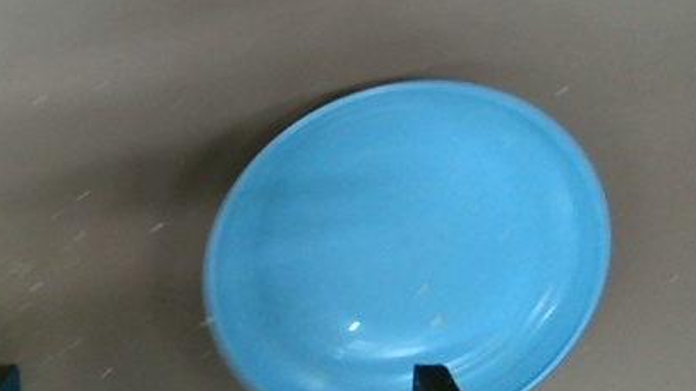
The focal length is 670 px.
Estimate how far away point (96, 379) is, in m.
0.37
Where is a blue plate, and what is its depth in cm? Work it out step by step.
Location: (424, 222)
Endpoints: (208, 311), (605, 203)
Size in the image = √((605 − 208)² + (311 − 203)²) = 411 px
Actual size ≈ 20.1 cm
Distance from the camera = focal length × actual size ÷ size in the image = 670 × 20.1 ÷ 411 = 32.8 cm
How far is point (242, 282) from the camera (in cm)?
33.9
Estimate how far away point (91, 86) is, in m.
0.31
